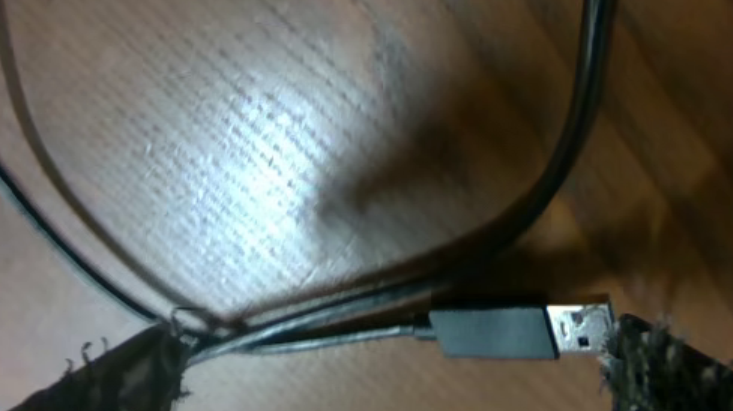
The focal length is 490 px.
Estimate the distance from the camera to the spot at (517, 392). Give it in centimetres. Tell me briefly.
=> Close to 13 cm.
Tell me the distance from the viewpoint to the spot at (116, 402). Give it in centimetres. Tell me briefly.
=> It's 8 cm away.
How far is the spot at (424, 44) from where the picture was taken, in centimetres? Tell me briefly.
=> Roughly 10 cm.
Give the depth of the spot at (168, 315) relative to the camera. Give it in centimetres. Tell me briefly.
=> Roughly 15 cm.
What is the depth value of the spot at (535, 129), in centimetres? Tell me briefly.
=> Looks like 10 cm.
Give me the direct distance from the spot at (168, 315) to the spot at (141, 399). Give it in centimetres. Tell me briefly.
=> I'd say 7 cm.
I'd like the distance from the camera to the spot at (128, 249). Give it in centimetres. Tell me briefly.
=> The spot at (128, 249) sits about 15 cm away.
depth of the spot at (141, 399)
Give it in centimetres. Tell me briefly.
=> Roughly 9 cm from the viewpoint.
